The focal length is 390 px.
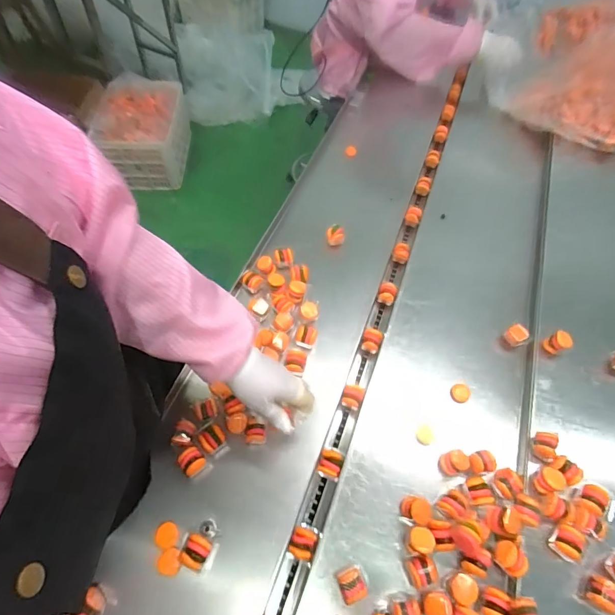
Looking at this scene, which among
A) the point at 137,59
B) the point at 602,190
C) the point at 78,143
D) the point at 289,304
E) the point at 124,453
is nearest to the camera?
the point at 124,453

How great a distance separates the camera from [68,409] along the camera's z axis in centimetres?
23.2

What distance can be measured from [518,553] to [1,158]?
0.607m

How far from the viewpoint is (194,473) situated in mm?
507

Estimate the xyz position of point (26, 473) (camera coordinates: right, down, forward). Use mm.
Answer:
(-152, 90, 207)

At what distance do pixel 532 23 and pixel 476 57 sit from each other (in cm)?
28.5

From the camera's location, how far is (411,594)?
46.0 cm

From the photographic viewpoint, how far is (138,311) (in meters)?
0.397

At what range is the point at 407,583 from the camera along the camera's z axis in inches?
18.43

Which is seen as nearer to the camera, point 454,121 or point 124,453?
point 124,453

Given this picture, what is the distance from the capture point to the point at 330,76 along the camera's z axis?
3.880ft

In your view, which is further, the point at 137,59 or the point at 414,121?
the point at 137,59

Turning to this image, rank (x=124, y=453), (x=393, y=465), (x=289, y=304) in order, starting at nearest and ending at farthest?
1. (x=124, y=453)
2. (x=393, y=465)
3. (x=289, y=304)

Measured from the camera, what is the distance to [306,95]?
51.44 inches

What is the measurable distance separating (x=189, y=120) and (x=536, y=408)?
84.74 inches

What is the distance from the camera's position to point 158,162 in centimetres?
172.3

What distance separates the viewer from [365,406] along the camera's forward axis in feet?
1.934

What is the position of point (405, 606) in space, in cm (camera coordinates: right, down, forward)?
(11.0, 33.7, 43.9)

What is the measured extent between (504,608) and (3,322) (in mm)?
556

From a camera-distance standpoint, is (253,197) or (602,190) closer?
(602,190)

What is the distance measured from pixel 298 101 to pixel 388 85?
117.9 cm

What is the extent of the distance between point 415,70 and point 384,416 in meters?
0.905

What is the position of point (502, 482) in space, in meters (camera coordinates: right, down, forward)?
(0.253, 0.227, 0.507)
